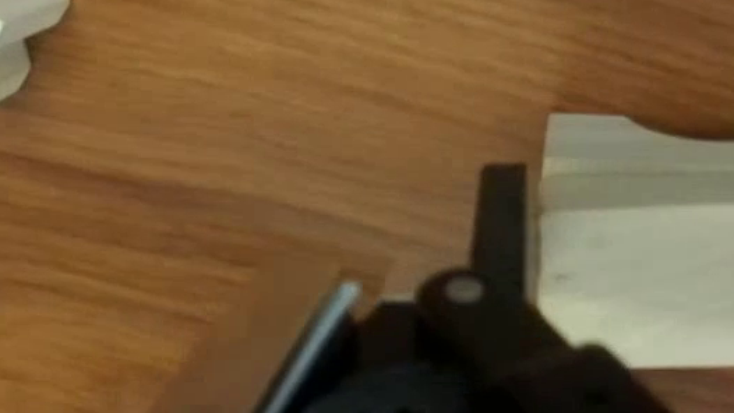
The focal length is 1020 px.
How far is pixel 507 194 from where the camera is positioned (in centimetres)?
14.7

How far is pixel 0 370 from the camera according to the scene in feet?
0.847

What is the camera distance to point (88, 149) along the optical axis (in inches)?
9.16

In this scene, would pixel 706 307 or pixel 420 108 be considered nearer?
pixel 706 307

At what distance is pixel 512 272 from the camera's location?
12.9 cm

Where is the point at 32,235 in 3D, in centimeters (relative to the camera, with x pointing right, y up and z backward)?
(-7.1, -0.5, -24.4)

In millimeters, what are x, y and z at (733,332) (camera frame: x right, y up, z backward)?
(59, -21, -162)

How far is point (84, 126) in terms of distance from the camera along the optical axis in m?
0.231

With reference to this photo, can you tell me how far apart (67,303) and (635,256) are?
0.456ft

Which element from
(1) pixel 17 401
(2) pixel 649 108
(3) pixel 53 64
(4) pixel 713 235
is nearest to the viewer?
(4) pixel 713 235

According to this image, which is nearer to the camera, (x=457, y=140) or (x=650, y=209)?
(x=650, y=209)

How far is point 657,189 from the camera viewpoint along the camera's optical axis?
166 mm

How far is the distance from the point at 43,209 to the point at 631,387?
0.571 ft

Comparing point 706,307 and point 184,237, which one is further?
point 184,237

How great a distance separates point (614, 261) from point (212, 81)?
0.099 m

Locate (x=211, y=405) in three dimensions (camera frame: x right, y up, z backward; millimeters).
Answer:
(-14, -19, -105)

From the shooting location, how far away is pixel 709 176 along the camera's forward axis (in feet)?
0.559

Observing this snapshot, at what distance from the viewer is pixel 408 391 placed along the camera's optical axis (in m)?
0.117

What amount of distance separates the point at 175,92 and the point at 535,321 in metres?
0.130

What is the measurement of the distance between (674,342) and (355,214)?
82 mm

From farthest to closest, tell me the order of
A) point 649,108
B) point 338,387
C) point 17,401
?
point 17,401 > point 649,108 > point 338,387

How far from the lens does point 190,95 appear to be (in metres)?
0.223
